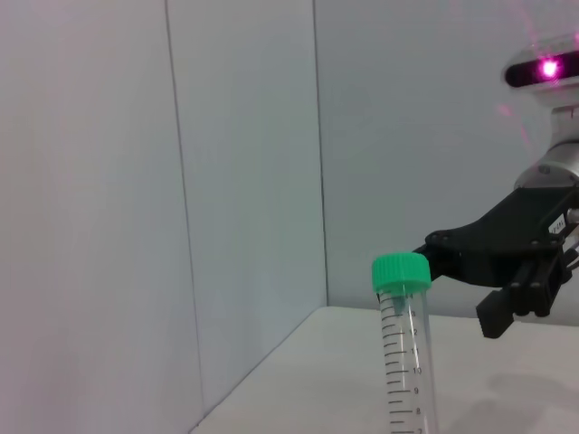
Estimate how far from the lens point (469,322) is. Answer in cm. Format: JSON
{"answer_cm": 82.9}
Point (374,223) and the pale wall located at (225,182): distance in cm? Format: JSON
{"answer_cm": 34.2}
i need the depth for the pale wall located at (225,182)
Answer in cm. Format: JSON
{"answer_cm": 62.6}
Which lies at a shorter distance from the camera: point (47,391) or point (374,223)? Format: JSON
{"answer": "point (47,391)"}
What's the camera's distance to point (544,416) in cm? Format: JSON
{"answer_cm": 57.2}
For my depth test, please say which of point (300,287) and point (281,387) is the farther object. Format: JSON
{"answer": "point (300,287)"}
